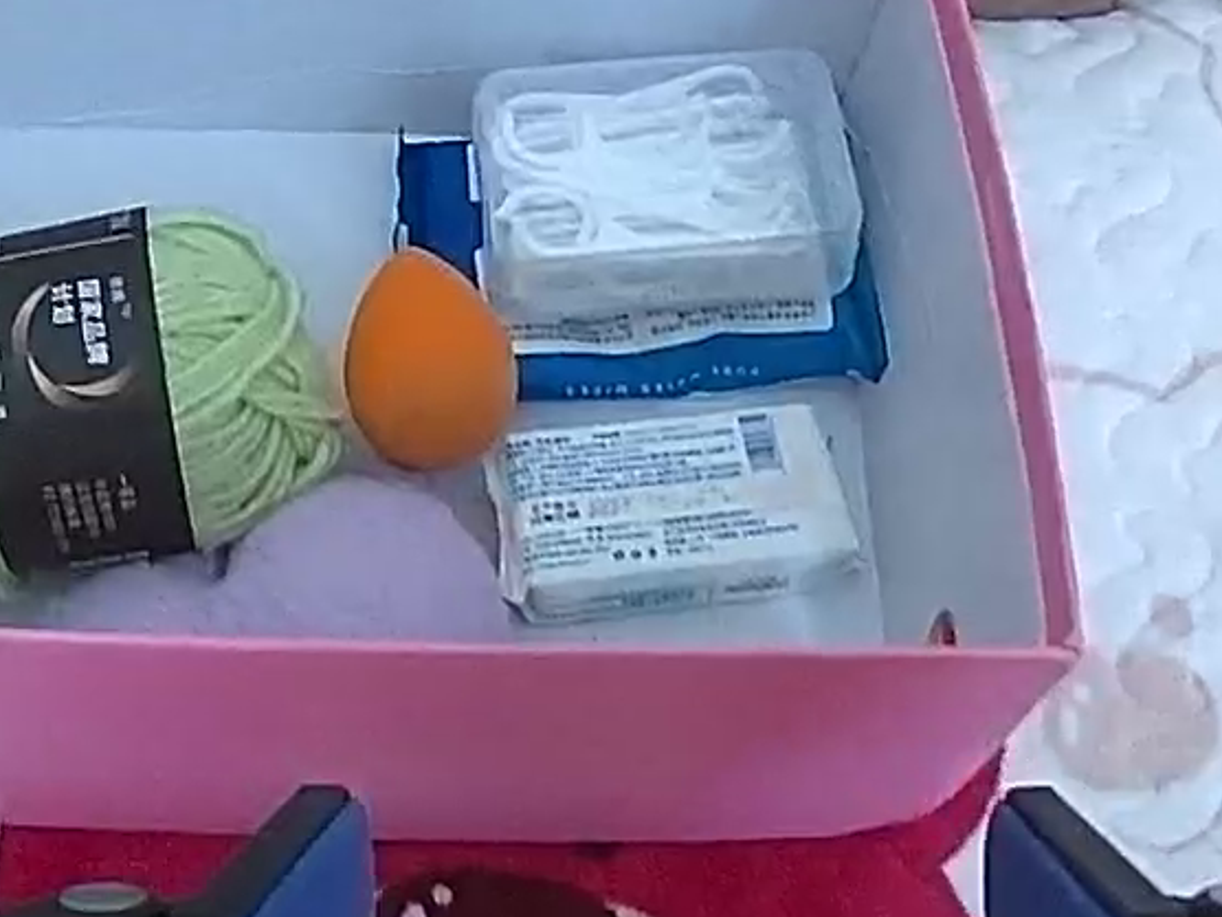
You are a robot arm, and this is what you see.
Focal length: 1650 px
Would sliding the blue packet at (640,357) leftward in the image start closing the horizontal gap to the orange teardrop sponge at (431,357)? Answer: yes
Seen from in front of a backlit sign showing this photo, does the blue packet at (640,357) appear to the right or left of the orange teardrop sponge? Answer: right
